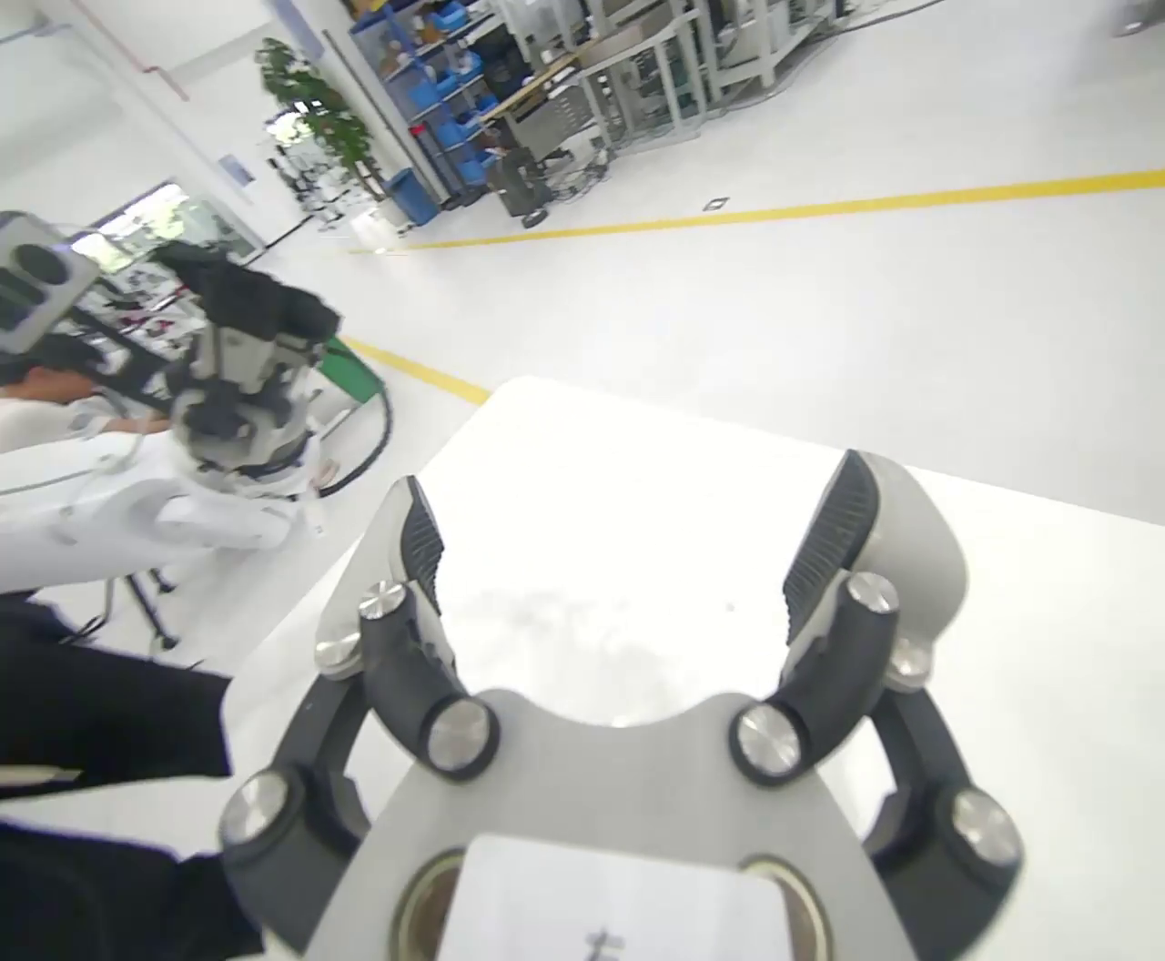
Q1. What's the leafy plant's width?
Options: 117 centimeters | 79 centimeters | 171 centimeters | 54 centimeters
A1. 54 centimeters

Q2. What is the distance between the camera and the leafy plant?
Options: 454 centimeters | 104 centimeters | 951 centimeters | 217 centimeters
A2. 454 centimeters

